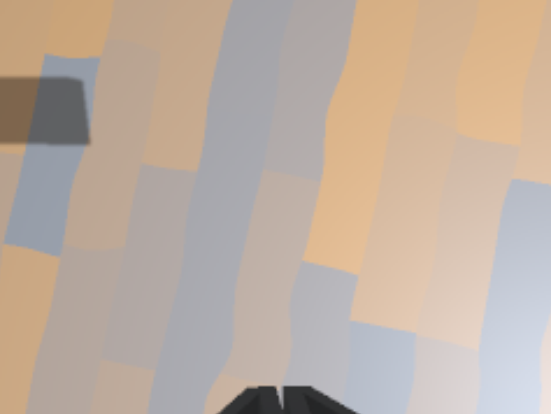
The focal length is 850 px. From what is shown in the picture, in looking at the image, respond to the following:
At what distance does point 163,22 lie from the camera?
9.49 inches

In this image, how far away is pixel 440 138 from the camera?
0.240m

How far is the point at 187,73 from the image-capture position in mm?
241

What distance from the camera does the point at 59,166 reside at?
23.9 cm

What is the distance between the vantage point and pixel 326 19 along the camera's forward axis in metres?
0.241
